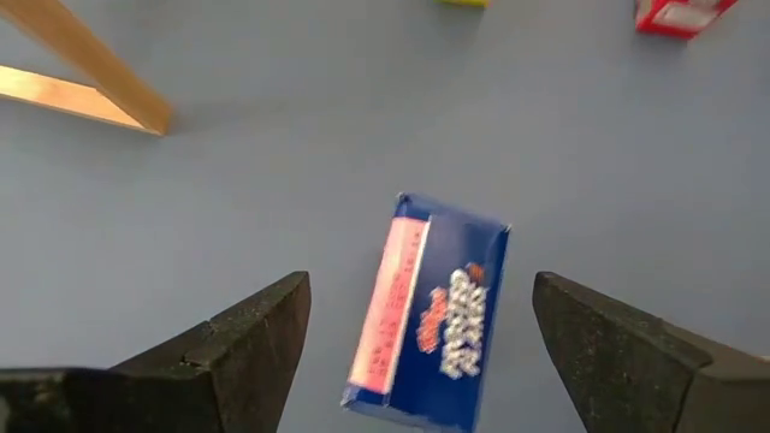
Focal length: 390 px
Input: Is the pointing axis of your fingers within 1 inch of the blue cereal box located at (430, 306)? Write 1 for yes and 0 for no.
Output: 1
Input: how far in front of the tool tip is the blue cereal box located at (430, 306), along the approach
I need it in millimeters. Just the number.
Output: 13
